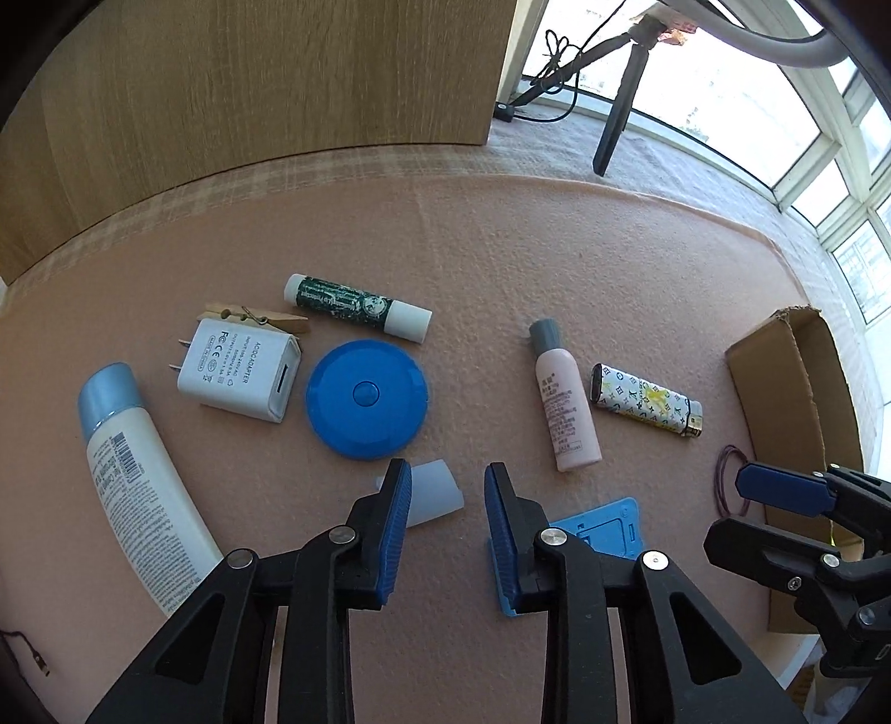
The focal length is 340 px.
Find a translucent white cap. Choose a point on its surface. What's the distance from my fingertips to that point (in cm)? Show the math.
Where the fingertips would meet: at (447, 469), depth ≈ 13.1 cm
Translucent white cap: at (434, 495), depth ≈ 12.8 cm
Forward = object depth − fingertip depth = 12.8 − 13.1 = -0.3 cm
Right of the fingertips ≈ -0.5 cm
Down from the fingertips ≈ 1.0 cm
Total distance = √(forward² + right² + down²) = √((-0.3)² + (-0.5)² + 1.0²) = 1.2 cm
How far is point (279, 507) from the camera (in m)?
0.122
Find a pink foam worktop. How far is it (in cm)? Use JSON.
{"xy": [557, 278], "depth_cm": 19.1}
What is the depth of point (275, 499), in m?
0.123
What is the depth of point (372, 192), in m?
0.194
